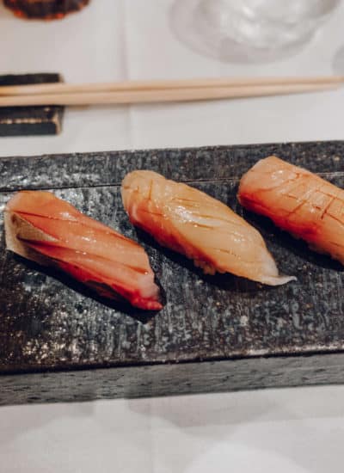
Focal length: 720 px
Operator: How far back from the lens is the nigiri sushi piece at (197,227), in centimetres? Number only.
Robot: 25.3
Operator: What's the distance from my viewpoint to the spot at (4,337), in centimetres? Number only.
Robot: 24.3
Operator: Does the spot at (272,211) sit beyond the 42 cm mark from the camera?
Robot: No.
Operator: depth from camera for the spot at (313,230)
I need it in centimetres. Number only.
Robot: 25.9
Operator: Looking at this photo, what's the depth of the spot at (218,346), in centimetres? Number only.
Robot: 24.2
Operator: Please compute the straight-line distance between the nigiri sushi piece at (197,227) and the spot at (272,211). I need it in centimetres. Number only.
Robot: 3.1
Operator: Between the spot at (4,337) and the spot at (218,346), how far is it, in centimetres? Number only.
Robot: 7.2
